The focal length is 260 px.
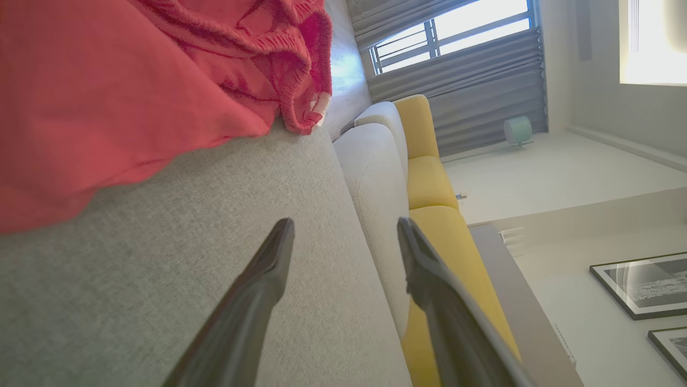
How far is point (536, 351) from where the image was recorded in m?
1.009

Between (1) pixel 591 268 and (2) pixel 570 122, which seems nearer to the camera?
(1) pixel 591 268

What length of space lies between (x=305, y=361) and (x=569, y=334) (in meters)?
1.679

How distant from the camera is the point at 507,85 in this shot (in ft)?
10.387

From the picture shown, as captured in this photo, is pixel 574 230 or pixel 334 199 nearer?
pixel 334 199

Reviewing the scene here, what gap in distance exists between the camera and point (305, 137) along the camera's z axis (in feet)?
0.957

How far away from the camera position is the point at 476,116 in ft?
11.067

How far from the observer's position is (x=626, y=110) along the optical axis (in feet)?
7.443

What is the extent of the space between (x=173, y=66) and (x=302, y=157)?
177 millimetres

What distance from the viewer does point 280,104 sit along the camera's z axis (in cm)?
20.4

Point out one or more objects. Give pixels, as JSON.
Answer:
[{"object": "window", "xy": [456, 31]}]

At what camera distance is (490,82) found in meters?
3.187

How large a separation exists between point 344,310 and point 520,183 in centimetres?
253.6

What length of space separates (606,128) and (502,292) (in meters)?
2.568

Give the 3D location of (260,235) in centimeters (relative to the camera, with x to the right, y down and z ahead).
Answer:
(-5.9, 2.1, 18.4)

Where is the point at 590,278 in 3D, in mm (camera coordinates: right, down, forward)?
(1485, 440, 1517)

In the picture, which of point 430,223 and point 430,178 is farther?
point 430,178

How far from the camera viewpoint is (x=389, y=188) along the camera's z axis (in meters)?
0.916
